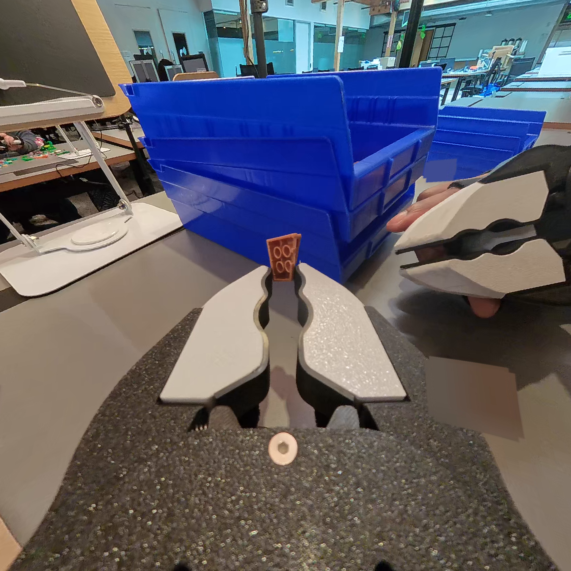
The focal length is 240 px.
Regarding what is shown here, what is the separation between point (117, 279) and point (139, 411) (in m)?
0.291

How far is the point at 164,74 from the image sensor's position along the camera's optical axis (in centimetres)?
262.6

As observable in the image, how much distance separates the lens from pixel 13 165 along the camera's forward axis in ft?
4.012

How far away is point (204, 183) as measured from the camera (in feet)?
0.876

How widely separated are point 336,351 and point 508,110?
0.960m

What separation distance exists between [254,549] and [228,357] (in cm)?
4.3

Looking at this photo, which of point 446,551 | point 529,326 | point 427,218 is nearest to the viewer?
point 446,551

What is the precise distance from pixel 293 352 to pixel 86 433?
16.4cm

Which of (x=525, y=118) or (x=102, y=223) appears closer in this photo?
(x=102, y=223)

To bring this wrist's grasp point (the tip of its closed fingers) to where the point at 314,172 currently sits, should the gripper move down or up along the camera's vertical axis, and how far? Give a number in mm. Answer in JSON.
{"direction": "up", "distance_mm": 73}

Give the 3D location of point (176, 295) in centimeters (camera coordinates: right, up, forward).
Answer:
(-12.2, -1.1, 26.8)

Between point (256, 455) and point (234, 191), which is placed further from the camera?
point (234, 191)

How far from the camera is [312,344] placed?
78mm

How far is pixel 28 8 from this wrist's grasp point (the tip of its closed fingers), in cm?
45.6

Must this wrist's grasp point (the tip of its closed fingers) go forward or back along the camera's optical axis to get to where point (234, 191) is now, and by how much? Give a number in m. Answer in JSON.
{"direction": "forward", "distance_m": 0.098}

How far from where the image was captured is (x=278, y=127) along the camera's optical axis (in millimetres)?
171

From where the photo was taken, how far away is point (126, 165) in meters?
2.404

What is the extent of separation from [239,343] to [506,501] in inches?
2.75

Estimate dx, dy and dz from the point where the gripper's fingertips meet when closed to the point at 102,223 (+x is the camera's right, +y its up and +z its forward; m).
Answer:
(-0.297, 0.091, 0.245)

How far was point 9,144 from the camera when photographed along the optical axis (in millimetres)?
1342

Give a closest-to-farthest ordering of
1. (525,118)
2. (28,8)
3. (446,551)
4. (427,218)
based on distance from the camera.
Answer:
(446,551)
(427,218)
(28,8)
(525,118)

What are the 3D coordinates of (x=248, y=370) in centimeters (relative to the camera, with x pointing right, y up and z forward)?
(-1.1, -2.5, 7.0)

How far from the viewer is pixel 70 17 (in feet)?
1.009

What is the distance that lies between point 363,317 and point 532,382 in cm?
19.2

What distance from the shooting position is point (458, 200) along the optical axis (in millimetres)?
130

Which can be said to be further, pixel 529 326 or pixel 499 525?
pixel 529 326

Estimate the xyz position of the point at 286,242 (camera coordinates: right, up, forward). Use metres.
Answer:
(0.001, 0.022, 0.123)
